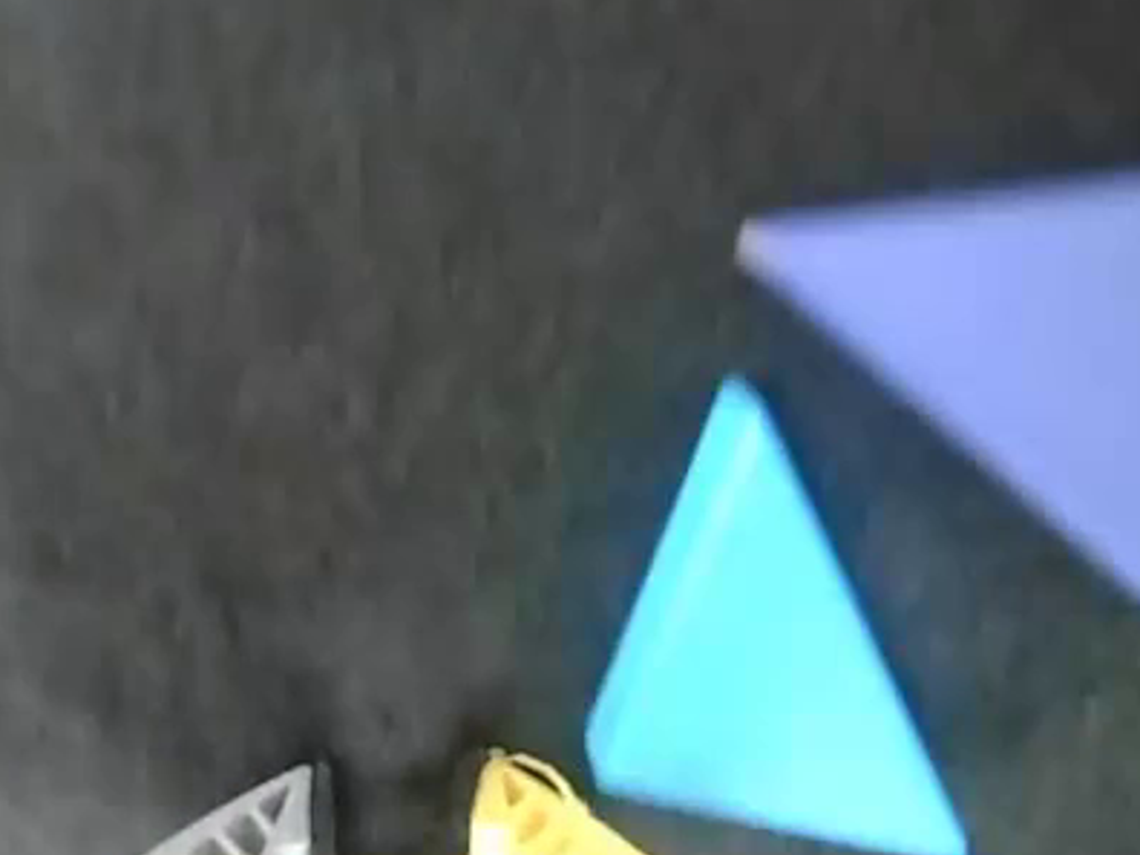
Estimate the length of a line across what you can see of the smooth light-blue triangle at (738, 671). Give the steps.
Physical size ≈ 2.8 cm
Opposite edges: (586, 741), (861, 615)
Size in pixels = √((861 - 586)² + (741 - 615)²) = 302 px
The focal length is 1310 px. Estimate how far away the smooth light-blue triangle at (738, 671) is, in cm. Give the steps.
Depth = focal length × physical size / size in pixels = 1310 × 2.8 / 302 = 12.1 cm
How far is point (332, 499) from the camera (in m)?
0.118
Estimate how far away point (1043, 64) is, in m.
0.103
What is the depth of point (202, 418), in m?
0.115
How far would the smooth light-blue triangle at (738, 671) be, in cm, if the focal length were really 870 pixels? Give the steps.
Depth = focal length × physical size / size in pixels = 870 × 2.8 / 302 = 8.1 cm
